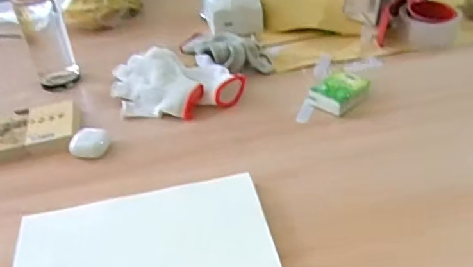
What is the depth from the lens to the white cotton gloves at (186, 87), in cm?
78.0
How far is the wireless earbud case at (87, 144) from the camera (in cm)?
68.7
